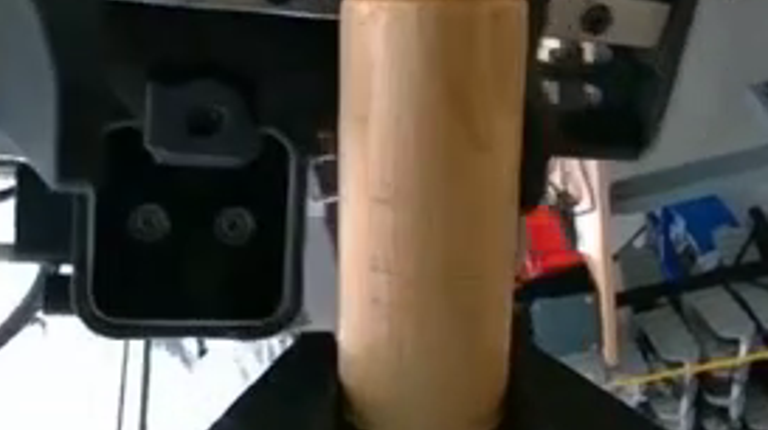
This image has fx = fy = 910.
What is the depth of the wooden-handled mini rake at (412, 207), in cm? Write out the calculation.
True size ≈ 1.7 cm
Opposite edges: (339, 205), (519, 211)
Apparent size = sqrt((519 - 339)^2 + (211 - 205)^2) = 180 px
Distance = focal length * true size / apparent size = 910 * 1.7 / 180 = 8.6 cm
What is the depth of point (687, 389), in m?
2.930
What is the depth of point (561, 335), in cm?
266.9
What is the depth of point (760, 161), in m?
2.754
